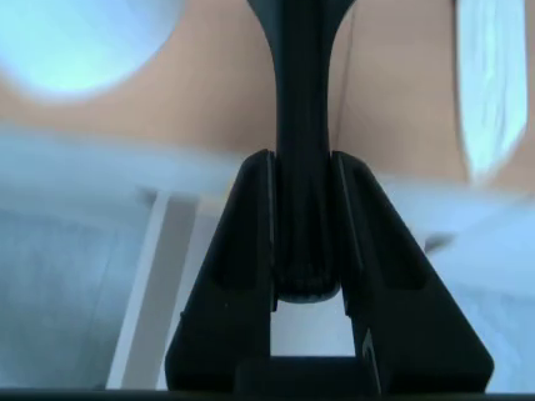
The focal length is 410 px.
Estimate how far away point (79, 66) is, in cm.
26.4
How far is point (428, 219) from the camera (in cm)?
41.6
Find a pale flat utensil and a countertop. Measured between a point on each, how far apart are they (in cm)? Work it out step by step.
Pale flat utensil: at (491, 64), depth ≈ 28.2 cm
Countertop: at (374, 76), depth ≈ 29.9 cm
Difference across the image ≈ 7.8 cm
Depth difference = 29.9 − 28.2 = 1.7 cm
Distance = √(difference across the image² + depth difference²) = √(7.8² + 1.7²) = 8.0 cm
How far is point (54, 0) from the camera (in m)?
0.215
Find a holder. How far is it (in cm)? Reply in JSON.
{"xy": [64, 14], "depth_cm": 22.5}
